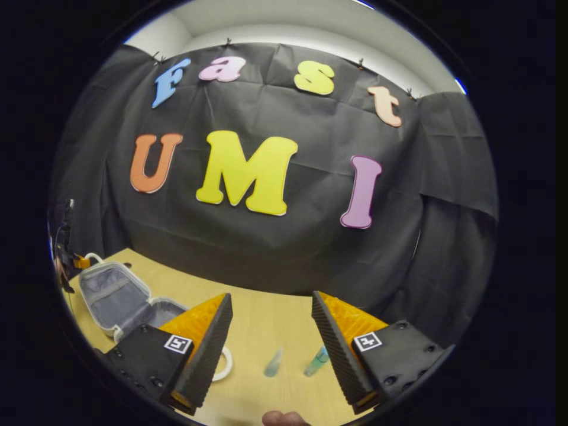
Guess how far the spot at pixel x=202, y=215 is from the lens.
75.3 centimetres
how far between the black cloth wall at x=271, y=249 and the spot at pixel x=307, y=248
15.0 centimetres
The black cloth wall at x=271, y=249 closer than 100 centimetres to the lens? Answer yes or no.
yes
